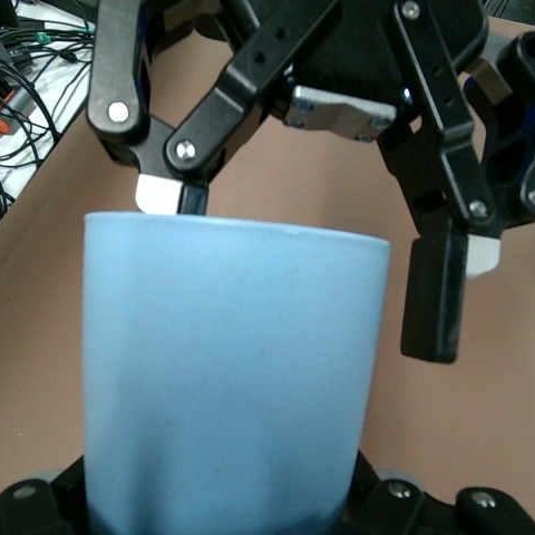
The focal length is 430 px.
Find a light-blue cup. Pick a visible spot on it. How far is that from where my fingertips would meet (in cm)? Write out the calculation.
Where the fingertips would meet: at (230, 435), depth ≈ 16.4 cm
Light-blue cup: at (230, 329), depth ≈ 7.5 cm
Ahead = object depth − fingertip depth = 7.5 − 16.4 = -8.9 cm
Right of the fingertips ≈ 0.6 cm
Down from the fingertips ≈ -5.2 cm
Total distance = √(ahead² + right² + down²) = √((-8.9)² + 0.6² + (-5.2)²) = 10.3 cm
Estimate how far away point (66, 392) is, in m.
0.48
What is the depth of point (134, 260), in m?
0.08
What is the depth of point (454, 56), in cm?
13.2
